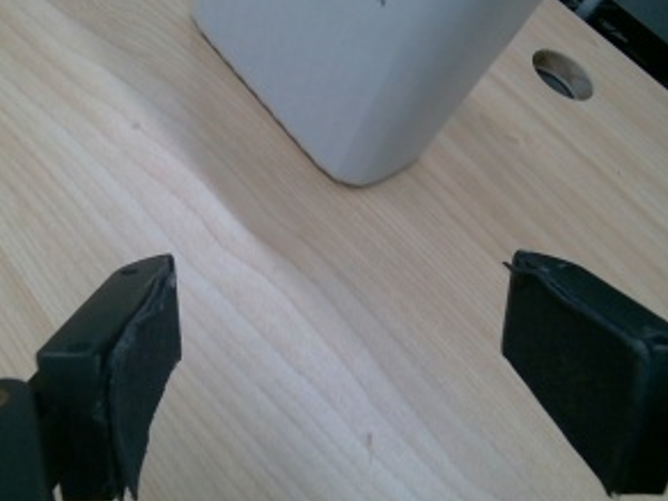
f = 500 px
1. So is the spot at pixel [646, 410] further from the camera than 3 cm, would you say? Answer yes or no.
yes
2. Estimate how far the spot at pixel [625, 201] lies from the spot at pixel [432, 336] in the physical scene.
17.7 cm
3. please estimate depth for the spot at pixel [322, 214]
23.0 cm
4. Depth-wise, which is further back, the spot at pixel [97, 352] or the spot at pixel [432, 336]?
the spot at pixel [432, 336]
